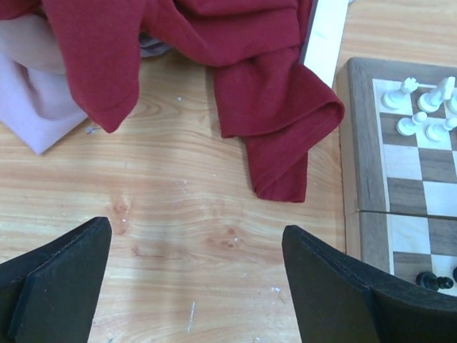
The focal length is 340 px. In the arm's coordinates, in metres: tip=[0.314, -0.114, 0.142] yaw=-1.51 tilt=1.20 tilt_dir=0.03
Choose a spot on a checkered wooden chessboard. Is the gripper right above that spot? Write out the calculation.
Checkered wooden chessboard: at (435, 194)
Spot straight below the gripper: (183, 263)
Offset right in the image ≈ 0.200 m
Offset up in the image ≈ 0.057 m
Image right, in the arm's axes = (cos(yaw), sin(yaw)) = (cos(-1.51), sin(-1.51)) = (0.061, -0.998)
Image up, in the arm's axes = (-sin(yaw), cos(yaw)) = (0.998, 0.061)
Move = offset right * image right + offset up * image up = 0.200 * (0.061, -0.998) + 0.057 * (0.998, 0.061) = (0.069, -0.196) m
Target = tip + move = (0.314, -0.114) + (0.069, -0.196) = (0.383, -0.310) m
Distance to move = sqrt(0.069^2 + (-0.196)^2) = 0.208 m
Lined up (within 0.02 m)? 0.208 >= 0.02, so no
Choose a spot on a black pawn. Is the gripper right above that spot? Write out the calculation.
Black pawn: at (425, 277)
Spot straight below the gripper: (183, 263)
Offset right in the image ≈ 0.177 m
Offset up in the image ≈ -0.009 m
Image right, in the arm's axes = (cos(yaw), sin(yaw)) = (cos(-1.51), sin(-1.51)) = (0.061, -0.998)
Image up, in the arm's axes = (-sin(yaw), cos(yaw)) = (0.998, 0.061)
Move = offset right * image right + offset up * image up = 0.177 * (0.061, -0.998) + (-0.009) * (0.998, 0.061) = (0.002, -0.177) m
Target = tip + move = (0.314, -0.114) + (0.002, -0.177) = (0.316, -0.291) m
Distance to move = sqrt(0.002^2 + (-0.177)^2) = 0.177 m
Lined up (within 0.02 m)? 0.177 >= 0.02, so no
